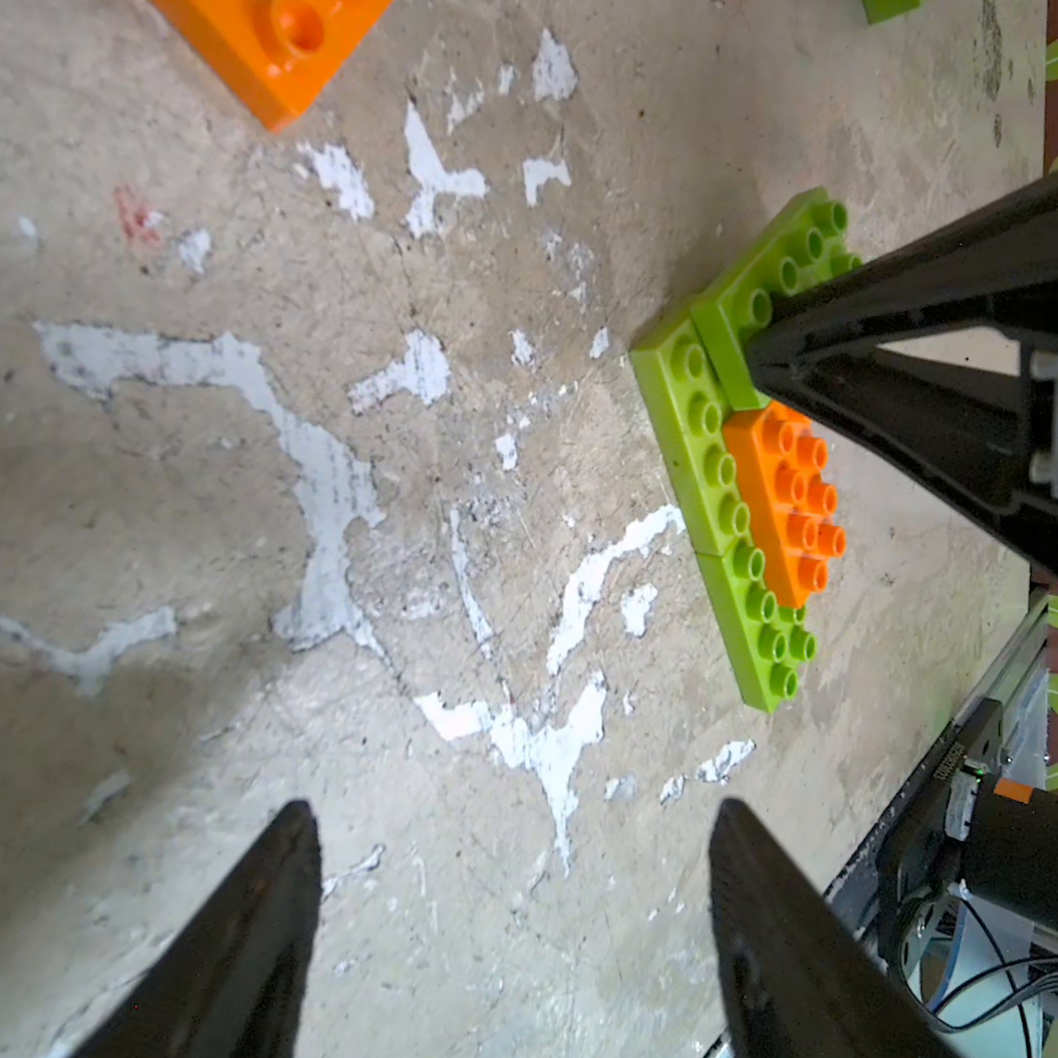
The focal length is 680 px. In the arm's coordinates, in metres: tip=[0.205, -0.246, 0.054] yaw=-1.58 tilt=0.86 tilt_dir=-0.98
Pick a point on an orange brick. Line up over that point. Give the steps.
Orange brick: at (792, 503)
Spot straight below the gripper: (358, 739)
Offset right in the image ≈ 0.129 m
Offset up in the image ≈ 0.035 m
Image right, in the arm's axes = (cos(yaw), sin(yaw)) = (cos(-1.58), sin(-1.58)) = (-0.009, -1.000)
Image up, in the arm's axes = (-sin(yaw), cos(yaw)) = (1.000, -0.009)
Move = offset right * image right + offset up * image up = 0.129 * (-0.009, -1.000) + 0.035 * (1.000, -0.009) = (0.034, -0.129) m
New position = tip + move = (0.205, -0.246) + (0.034, -0.129) = (0.239, -0.375) m
Distance to move = sqrt(0.034^2 + (-0.129)^2) = 0.133 m
Lined up before moving (within 0.02 m)? 0.133 >= 0.02, so no
